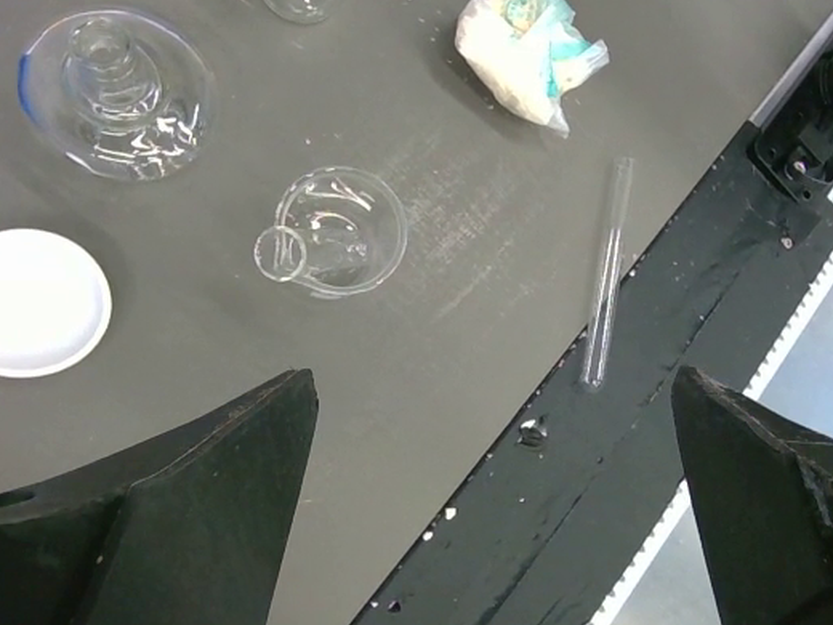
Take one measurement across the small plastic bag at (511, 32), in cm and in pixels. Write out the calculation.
Actual size ≈ 8.0 cm
Edge pixels: (470, 5), (583, 81)
Size in pixels = √((583 − 470)² + (81 − 5)²) = 136 px
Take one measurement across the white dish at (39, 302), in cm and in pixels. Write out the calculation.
Actual size ≈ 6.4 cm
Edge pixels: (39, 231), (39, 375)
Size in pixels = 375 − 231 = 144 px
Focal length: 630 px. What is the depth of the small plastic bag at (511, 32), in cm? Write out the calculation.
Distance from the camera = focal length × actual size ÷ size in pixels = 630 × 8.0 ÷ 136 = 37.1 cm
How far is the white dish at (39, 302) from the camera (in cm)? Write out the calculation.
Distance from the camera = focal length × actual size ÷ size in pixels = 630 × 6.4 ÷ 144 = 28.0 cm
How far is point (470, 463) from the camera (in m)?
0.359
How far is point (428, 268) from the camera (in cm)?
36.0
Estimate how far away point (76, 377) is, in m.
0.297
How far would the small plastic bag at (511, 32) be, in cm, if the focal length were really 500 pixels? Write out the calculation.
Distance from the camera = focal length × actual size ÷ size in pixels = 500 × 8.0 ÷ 136 = 29.4 cm
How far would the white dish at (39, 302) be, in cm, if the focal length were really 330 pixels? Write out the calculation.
Distance from the camera = focal length × actual size ÷ size in pixels = 330 × 6.4 ÷ 144 = 14.7 cm
